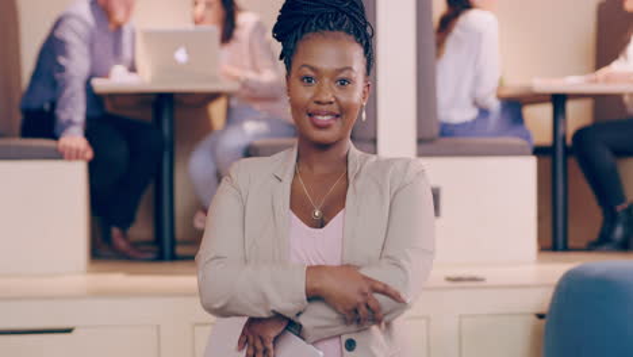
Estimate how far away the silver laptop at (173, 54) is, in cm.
322.4
